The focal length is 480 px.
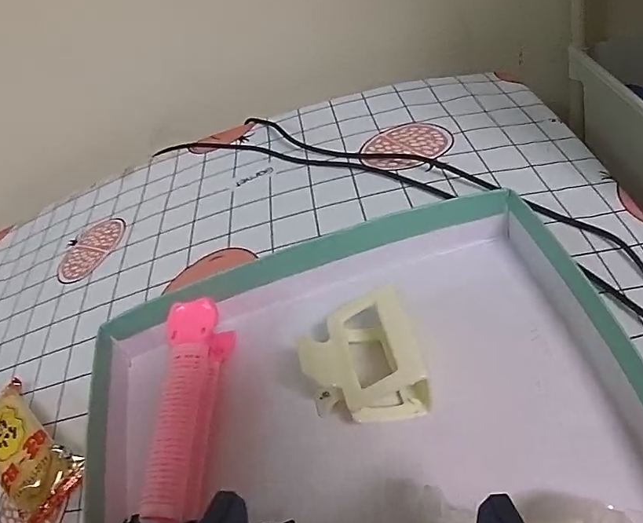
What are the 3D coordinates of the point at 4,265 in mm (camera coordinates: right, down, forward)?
(-317, -15, 412)

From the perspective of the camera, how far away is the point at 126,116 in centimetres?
46.8

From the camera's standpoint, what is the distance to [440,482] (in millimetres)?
166

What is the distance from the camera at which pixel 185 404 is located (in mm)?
197

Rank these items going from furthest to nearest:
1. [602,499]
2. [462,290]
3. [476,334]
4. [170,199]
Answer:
[170,199] → [462,290] → [476,334] → [602,499]

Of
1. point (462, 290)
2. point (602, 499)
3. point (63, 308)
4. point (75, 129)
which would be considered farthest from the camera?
point (75, 129)

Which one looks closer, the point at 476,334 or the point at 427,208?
the point at 476,334

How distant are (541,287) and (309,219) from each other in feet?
0.489

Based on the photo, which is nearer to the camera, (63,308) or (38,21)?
(63,308)

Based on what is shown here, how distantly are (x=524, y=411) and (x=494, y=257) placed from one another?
91 millimetres

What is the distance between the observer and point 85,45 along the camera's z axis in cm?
41.1

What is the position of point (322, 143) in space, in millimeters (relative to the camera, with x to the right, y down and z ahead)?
(0, -95, 379)

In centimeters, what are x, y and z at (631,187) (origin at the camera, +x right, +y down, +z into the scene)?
(27.8, -8.4, 37.7)

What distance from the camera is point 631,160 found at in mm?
363

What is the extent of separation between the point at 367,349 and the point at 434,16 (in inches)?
14.86

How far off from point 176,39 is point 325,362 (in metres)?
0.380

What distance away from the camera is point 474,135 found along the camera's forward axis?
33.9cm

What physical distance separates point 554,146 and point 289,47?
265 mm

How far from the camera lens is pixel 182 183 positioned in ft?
1.301

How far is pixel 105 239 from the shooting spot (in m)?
0.370

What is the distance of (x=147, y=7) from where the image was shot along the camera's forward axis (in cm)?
39.8

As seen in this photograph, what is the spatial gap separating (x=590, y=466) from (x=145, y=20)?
488 mm
